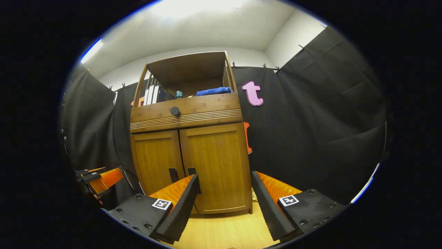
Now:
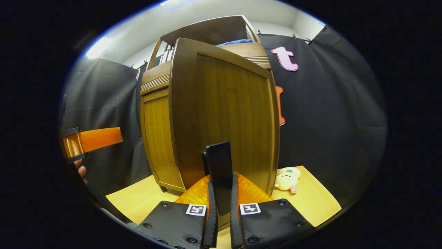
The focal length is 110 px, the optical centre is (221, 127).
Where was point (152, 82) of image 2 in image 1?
[143, 122]
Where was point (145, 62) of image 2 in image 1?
[123, 85]
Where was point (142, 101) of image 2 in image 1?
[133, 138]
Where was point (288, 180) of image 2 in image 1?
hidden
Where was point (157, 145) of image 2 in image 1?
[149, 173]
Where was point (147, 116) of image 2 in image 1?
[140, 150]
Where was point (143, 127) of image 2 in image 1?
[136, 159]
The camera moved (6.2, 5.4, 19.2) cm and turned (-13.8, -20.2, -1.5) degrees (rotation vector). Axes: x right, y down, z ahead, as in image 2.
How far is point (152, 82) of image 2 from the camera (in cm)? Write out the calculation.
Same point in image 1: (143, 122)
Lens distortion: too large to triangulate
Depth by eye: about 34.7 cm
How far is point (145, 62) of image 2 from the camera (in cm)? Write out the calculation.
Same point in image 1: (123, 85)
Lens distortion: too large to triangulate
Depth by eye: about 78.4 cm
